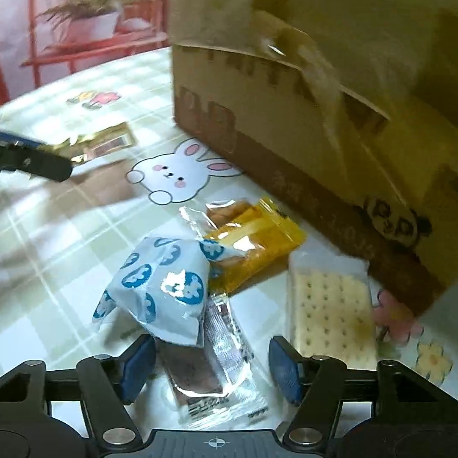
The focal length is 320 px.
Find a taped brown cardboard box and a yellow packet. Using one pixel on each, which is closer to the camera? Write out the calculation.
Taped brown cardboard box: pixel (400, 108), depth ≈ 12.8 cm
Yellow packet: pixel (261, 232), depth ≈ 21.0 cm
Comparison: 12.8 < 21.0
Answer: taped brown cardboard box
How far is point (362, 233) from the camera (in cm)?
20.3
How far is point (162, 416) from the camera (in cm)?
15.6
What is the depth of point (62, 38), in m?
0.704
